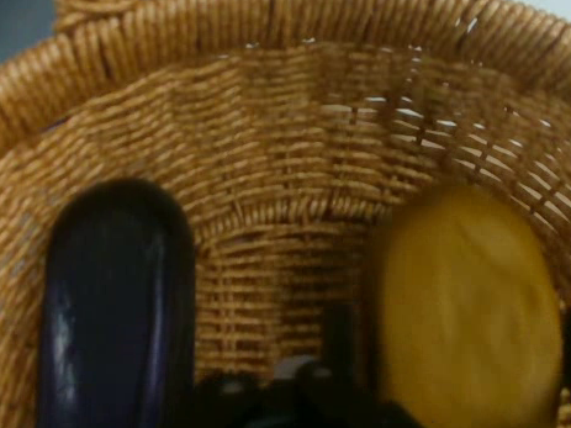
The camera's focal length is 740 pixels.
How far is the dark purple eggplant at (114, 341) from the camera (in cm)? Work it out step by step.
Actual span ≈ 4.0 cm
Edge pixels: (41, 337), (193, 346)
Span in the image = √((193 - 41)² + (346 - 337)²) = 152 px
Depth = focal length × actual span / span in the image = 740 × 4.0 / 152 = 19.5 cm
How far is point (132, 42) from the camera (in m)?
0.194
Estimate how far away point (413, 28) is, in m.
0.206
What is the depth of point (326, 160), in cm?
24.6
